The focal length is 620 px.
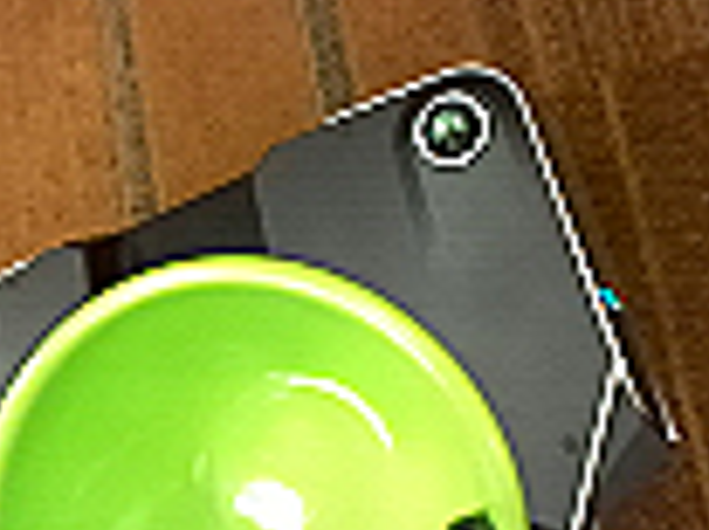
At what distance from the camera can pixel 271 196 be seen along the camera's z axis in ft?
1.663

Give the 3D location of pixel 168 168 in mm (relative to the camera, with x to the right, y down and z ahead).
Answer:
(-256, -135, 890)

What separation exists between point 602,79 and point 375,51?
275mm

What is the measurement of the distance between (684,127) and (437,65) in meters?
0.286

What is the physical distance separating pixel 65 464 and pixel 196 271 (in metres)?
0.059

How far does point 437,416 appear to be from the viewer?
0.537 feet

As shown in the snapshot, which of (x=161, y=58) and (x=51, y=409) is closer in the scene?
(x=51, y=409)

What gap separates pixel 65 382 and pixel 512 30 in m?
0.665

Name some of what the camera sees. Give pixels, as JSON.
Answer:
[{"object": "green bowl", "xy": [244, 443]}]

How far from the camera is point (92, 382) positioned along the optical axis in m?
0.165

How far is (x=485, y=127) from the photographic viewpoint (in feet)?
1.406

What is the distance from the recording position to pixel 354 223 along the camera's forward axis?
1.540 feet

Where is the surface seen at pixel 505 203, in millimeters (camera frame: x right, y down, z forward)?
(104, -43, 419)

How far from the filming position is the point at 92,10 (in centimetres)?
96.4

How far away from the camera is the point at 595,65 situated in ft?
2.162

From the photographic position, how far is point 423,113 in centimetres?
44.6

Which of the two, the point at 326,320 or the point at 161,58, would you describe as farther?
the point at 161,58

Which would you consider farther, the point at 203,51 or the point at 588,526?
the point at 203,51
